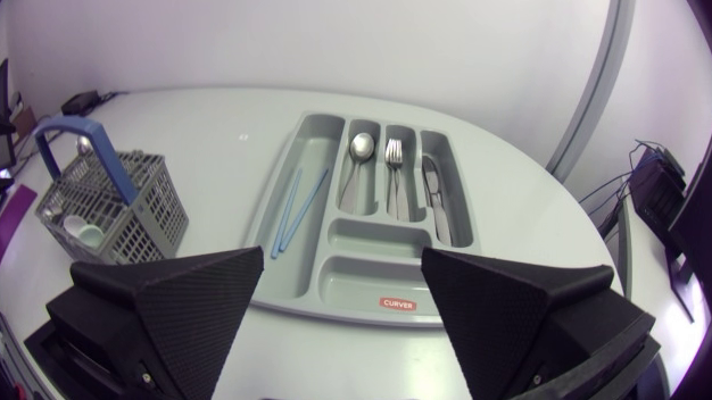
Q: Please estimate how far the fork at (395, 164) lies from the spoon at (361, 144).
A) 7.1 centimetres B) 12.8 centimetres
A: A
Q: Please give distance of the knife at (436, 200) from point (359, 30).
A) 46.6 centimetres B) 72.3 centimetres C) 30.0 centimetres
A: A
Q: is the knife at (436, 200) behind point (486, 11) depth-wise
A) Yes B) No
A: B
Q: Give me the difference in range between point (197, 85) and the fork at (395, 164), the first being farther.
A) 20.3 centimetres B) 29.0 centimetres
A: A
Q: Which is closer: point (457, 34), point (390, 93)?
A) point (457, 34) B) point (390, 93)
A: A
